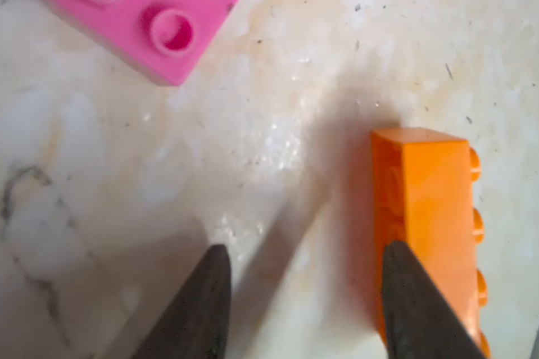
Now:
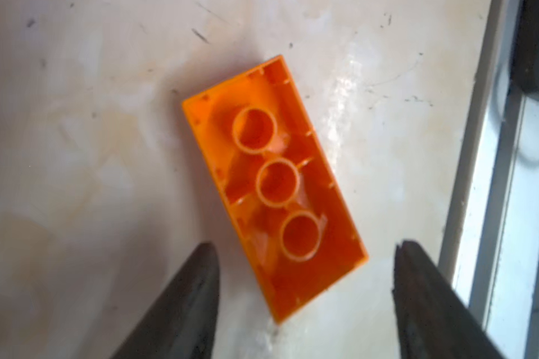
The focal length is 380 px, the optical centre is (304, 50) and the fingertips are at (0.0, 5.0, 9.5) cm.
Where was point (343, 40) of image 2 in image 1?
[522, 114]
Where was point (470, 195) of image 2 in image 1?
out of view
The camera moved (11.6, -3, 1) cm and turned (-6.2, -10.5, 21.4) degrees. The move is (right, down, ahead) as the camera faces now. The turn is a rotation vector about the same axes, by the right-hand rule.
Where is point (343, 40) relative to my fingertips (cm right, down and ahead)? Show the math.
Same point in image 1: (522, 114)
Lens distortion: small
Without the rotation = (522, 114) rotated by (6.2, 10.5, -21.4) degrees = (627, -30)
Parallax in x = 627 - 343 = 284 px
Pixels from centre = 627 - 304 = 323 px
Depth = (focal length * move right - pixels from centre * move ahead) / parallax = (380 * 11.6 - 323 * 1) / 284 = (4408 - 323) / 284 = 4085 / 284 = 14.4 cm
Right of the camera = (x - centre x) * depth / focal length = (343 - 304) * 14.4 / 380 = 1.5 cm
Down from the camera = (y - centre y) * depth / focal length = (40 - 50) * 14.4 / 380 = -0.4 cm
From the fingertips = (right, down, depth) - fingertips = (1.5, -0.4, 14.4) - (0.0, 5.0, 9.5) = (1.5, -5.4, 4.9) cm
If I closed now, would that point be between the fingertips? no
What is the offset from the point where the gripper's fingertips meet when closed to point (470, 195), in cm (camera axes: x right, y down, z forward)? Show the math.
Same point in image 1: out of view, so can't triangulate
Depth by eye ~ 14.9 cm
Right of the camera ~ 6.5 cm
Down from the camera ~ 5.4 cm
From the fingertips = (right, down, depth) - fingertips = (6.5, 5.4, 14.9) - (0.0, 5.0, 9.5) = (6.5, 0.4, 5.4) cm
If I closed now, would that point be between the fingertips? no
